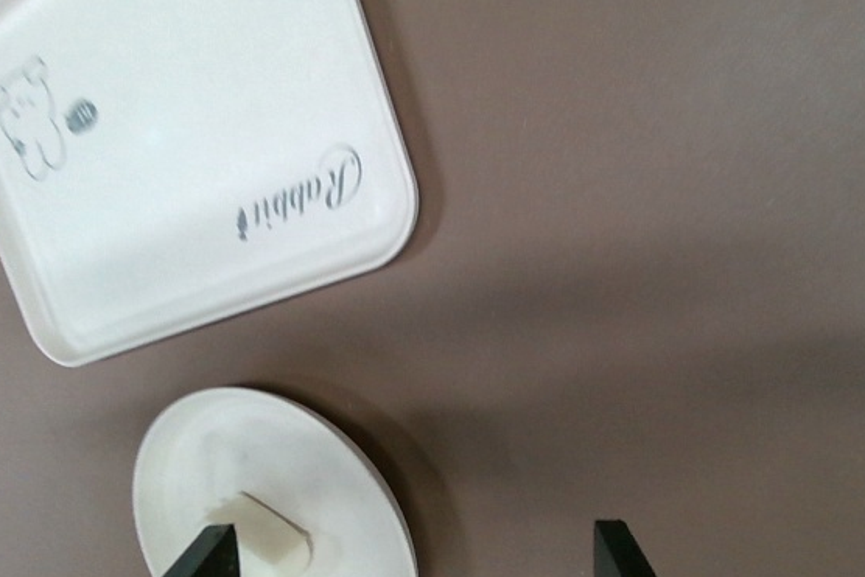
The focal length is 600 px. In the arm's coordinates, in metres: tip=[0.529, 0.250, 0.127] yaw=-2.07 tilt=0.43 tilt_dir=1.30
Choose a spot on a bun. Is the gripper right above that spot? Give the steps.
Bun: at (277, 538)
Spot straight below the gripper: (544, 386)
Error right in the picture: about -0.153 m
Error up in the picture: about -0.108 m
Picture right, in the arm's axes = (cos(yaw), sin(yaw)) = (cos(-2.07), sin(-2.07)) = (-0.479, -0.878)
Picture up, in the arm's axes = (-sin(yaw), cos(yaw)) = (0.878, -0.479)
Move = error right * picture right + error up * picture up = -0.153 * (-0.479, -0.878) + (-0.108) * (0.878, -0.479) = (-0.022, 0.186) m
Goal = tip + move = (0.529, 0.250) + (-0.022, 0.186) = (0.507, 0.436) m
Length of the move = sqrt((-0.022)^2 + 0.186^2) = 0.187 m
Lined up (within 0.02 m)? 0.187 >= 0.02, so no
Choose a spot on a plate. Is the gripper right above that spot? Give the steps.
Plate: at (363, 576)
Spot straight below the gripper: (544, 386)
Error right in the picture: about -0.101 m
Error up in the picture: about -0.126 m
Picture right, in the arm's axes = (cos(yaw), sin(yaw)) = (cos(-2.07), sin(-2.07)) = (-0.479, -0.878)
Picture up, in the arm's axes = (-sin(yaw), cos(yaw)) = (0.878, -0.479)
Move = error right * picture right + error up * picture up = -0.101 * (-0.479, -0.878) + (-0.126) * (0.878, -0.479) = (-0.062, 0.149) m
Goal = tip + move = (0.529, 0.250) + (-0.062, 0.149) = (0.467, 0.399) m
Length of the move = sqrt((-0.062)^2 + 0.149^2) = 0.161 m
Lined up (within 0.02 m)? 0.161 >= 0.02, so no
